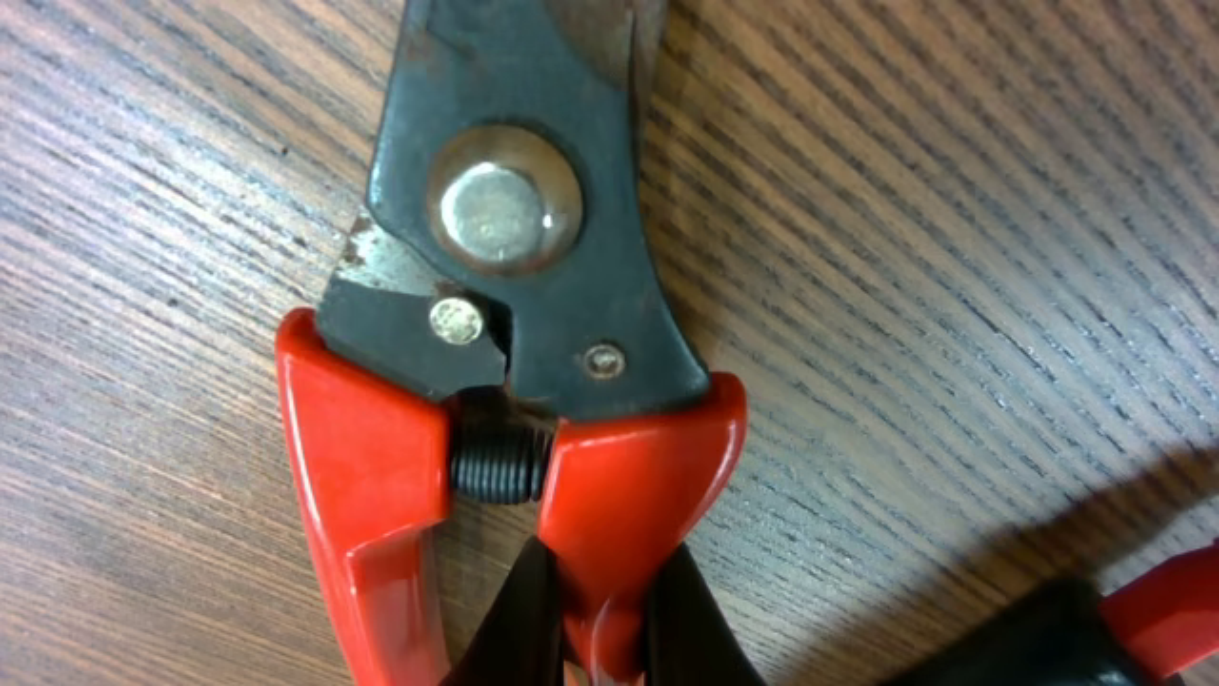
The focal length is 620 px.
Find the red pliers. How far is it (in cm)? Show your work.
Position in the image: (492, 374)
Endpoints: (277, 356), (682, 337)
Apparent size = sqrt((682 - 277)**2 + (356 - 337)**2) = 405 px
Actual size ~ 4.3 cm
Distance from the camera = focal length * actual size / apparent size = 620 * 4.3 / 405 = 6.6 cm
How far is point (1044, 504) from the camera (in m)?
0.09
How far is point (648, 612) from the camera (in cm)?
7.6
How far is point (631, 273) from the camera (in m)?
0.06
